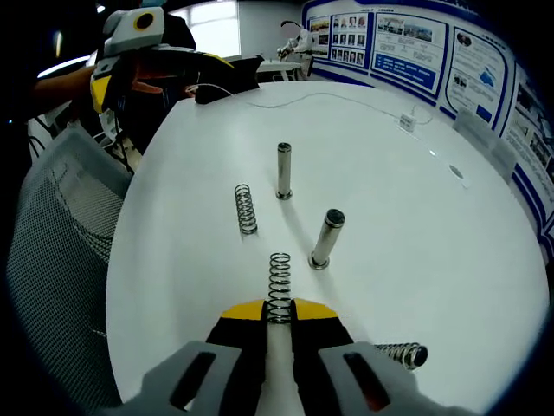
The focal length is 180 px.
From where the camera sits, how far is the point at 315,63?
2998mm

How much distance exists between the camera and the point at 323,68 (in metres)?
2.845

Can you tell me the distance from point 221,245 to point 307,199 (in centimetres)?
9.6

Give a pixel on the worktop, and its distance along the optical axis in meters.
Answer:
(415, 199), 0.186 meters

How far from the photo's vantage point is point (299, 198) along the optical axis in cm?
18.5

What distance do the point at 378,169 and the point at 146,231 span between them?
0.299 m

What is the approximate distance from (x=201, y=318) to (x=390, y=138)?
1.332 feet

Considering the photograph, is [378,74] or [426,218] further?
[378,74]

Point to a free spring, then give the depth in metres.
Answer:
(247, 209), 0.168 metres

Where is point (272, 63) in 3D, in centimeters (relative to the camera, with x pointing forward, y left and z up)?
(154.3, 9.0, 170.5)

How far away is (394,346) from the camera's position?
0.090 meters

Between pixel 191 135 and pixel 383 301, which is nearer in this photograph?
pixel 383 301

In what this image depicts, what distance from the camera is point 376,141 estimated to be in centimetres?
27.7

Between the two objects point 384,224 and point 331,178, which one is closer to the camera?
point 384,224

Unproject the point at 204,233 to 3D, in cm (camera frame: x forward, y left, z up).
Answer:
(15.8, 7.0, -1.8)

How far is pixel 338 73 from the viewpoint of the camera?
2516mm

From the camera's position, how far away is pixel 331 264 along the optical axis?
13.9 centimetres

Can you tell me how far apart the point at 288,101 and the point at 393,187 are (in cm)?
35.0

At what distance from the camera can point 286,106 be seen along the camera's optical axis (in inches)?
14.97
